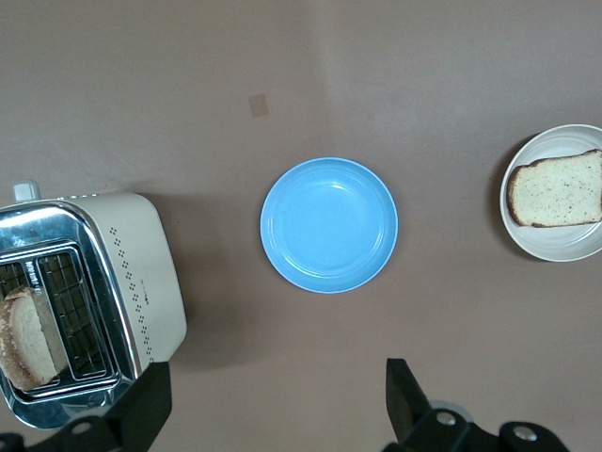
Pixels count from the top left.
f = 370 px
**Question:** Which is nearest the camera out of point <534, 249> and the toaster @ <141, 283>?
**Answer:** toaster @ <141, 283>

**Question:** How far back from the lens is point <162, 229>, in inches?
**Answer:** 20.8

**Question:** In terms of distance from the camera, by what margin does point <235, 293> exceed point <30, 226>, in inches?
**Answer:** 8.0

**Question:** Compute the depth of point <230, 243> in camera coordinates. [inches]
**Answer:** 21.8

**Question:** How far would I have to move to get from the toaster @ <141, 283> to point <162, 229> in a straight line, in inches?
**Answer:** 4.6

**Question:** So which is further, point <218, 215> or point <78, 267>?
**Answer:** point <218, 215>

